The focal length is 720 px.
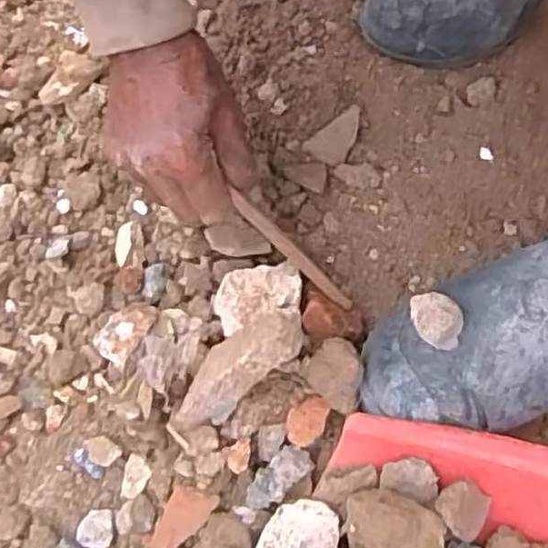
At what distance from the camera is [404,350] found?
0.463 metres

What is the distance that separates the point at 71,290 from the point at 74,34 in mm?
264

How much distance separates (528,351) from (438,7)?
1.050 ft

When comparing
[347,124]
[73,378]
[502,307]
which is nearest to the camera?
[502,307]

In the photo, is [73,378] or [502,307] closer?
[502,307]

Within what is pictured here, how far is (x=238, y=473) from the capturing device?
474 millimetres

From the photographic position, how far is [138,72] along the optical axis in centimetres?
43.3

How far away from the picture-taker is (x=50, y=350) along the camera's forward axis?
0.535 m

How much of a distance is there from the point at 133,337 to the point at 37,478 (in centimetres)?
11.7

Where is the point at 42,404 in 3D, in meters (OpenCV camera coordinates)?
(-0.163, 0.092, 0.520)

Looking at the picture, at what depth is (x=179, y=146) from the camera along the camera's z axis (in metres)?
0.423

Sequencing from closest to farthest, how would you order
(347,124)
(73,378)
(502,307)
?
1. (502,307)
2. (73,378)
3. (347,124)

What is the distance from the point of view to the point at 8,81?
0.633 meters

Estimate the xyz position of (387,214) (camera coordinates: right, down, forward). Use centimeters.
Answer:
(8.8, -4.6, 54.6)

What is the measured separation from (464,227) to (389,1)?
21.5cm

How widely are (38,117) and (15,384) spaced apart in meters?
0.236

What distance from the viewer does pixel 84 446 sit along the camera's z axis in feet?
1.657

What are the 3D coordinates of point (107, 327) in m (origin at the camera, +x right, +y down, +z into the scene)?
(-0.115, 0.037, 0.510)

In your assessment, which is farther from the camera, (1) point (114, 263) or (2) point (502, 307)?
(1) point (114, 263)

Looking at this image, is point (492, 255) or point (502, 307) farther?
point (492, 255)

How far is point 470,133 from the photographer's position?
57.7 centimetres

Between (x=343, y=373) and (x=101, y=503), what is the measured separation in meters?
0.195

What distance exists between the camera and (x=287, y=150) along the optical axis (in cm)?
58.1
